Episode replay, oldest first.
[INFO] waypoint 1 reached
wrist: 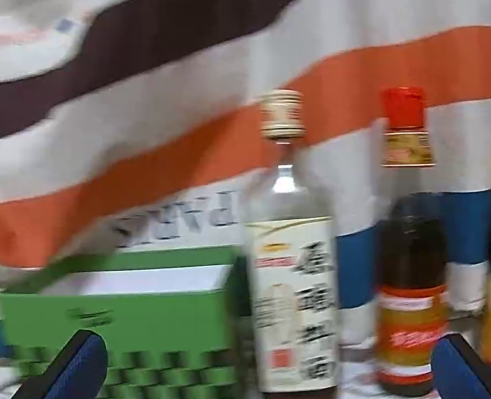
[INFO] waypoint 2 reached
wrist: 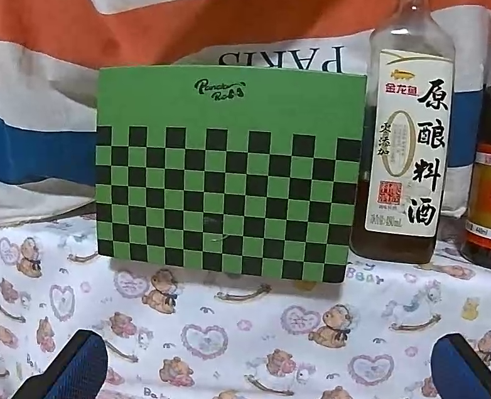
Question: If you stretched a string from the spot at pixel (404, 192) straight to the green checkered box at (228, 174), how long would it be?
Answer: Roughly 5.4 inches.

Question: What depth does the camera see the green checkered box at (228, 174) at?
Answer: Roughly 9.4 inches.

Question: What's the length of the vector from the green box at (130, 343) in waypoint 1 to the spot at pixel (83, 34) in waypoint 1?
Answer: Roughly 9.3 inches.

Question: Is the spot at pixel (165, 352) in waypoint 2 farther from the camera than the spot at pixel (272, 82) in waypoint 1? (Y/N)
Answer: N.

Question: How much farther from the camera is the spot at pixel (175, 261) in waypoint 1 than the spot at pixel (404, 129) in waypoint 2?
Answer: 3.7 inches.

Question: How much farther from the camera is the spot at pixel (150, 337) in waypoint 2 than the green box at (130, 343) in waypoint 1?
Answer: 2.4 inches.

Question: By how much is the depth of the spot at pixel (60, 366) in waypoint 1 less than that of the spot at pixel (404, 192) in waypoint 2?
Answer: 7.5 inches.

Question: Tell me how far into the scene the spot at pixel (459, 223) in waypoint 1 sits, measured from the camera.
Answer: Roughly 11.9 inches.

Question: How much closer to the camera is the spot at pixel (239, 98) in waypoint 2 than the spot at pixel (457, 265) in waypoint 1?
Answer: 3.1 inches.

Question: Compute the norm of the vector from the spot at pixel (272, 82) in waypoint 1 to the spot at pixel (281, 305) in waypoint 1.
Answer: Roughly 7.9 inches.

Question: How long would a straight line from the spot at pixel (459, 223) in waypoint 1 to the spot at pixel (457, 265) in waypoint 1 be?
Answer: Roughly 1.5 inches.

